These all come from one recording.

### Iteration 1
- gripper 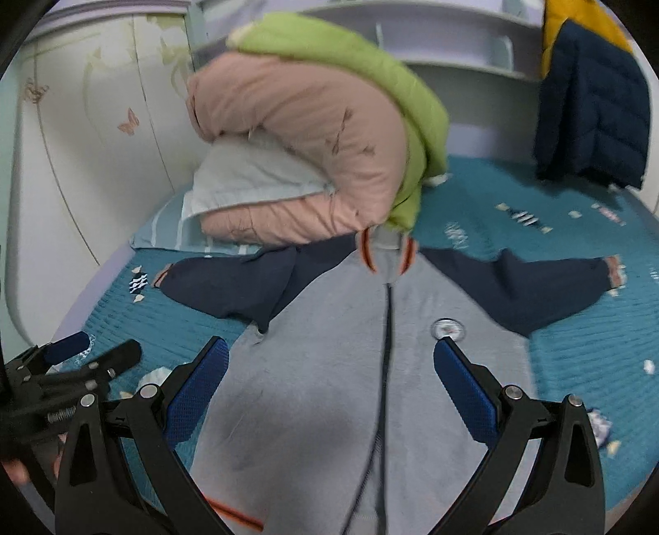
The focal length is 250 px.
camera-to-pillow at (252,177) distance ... 48.9 centimeters

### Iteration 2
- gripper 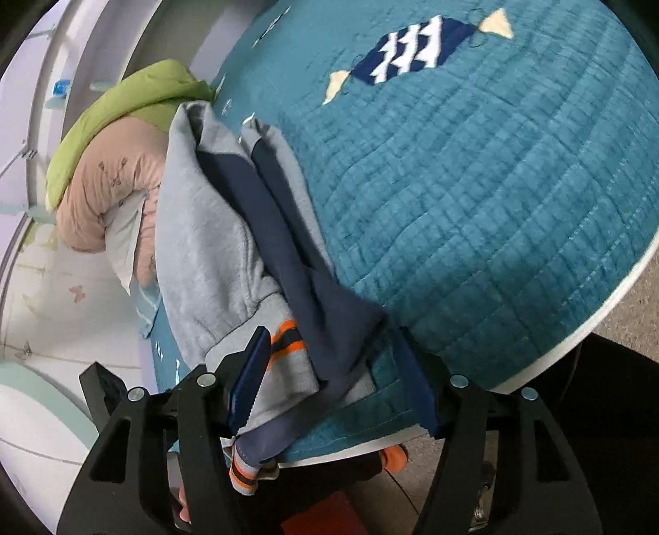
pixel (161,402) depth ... 6.3 centimeters
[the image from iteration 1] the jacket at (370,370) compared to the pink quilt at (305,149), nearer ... the jacket
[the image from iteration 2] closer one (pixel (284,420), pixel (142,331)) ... pixel (284,420)
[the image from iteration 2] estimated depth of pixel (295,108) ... 18.3 centimeters
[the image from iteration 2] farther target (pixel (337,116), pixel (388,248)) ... pixel (337,116)
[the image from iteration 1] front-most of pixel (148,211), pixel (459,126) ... pixel (148,211)
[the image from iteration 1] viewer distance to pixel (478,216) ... 54.7 centimeters
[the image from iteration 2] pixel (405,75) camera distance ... 10.2 centimeters
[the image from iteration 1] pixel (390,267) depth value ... 45.7 centimeters
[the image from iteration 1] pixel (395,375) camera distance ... 30.6 centimeters
